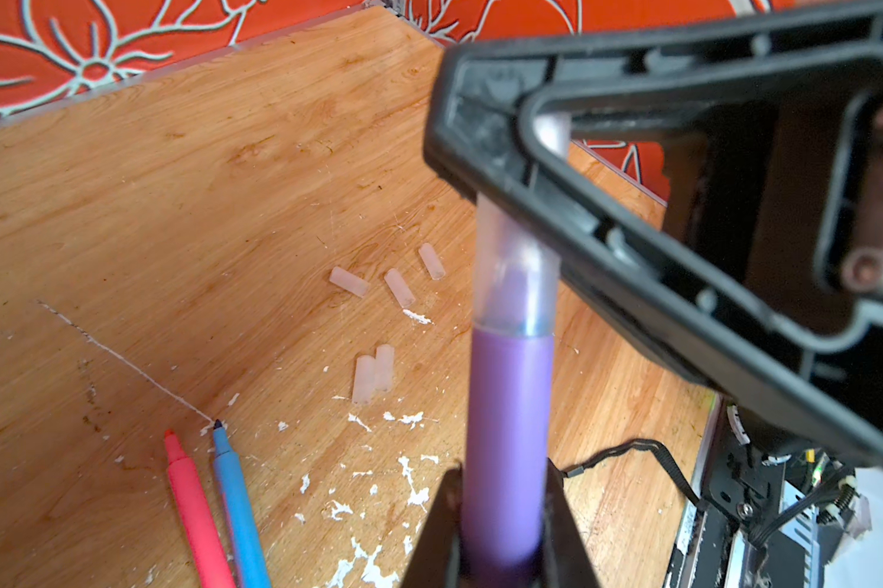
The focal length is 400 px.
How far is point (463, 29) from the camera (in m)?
0.71
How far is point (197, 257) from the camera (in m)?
0.36
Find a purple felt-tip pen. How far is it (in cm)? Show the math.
Position in the image: (517, 264)
Opposite edges: (468, 411), (548, 415)
Size in pixels = √((548 - 468)² + (415 - 411)²) = 80 px
Physical size ≈ 1.4 cm
Depth = focal length × physical size / size in pixels = 400 × 1.4 / 80 = 7.0 cm
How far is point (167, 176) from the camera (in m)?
0.40
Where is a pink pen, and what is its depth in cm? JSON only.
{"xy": [217, 583], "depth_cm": 24.6}
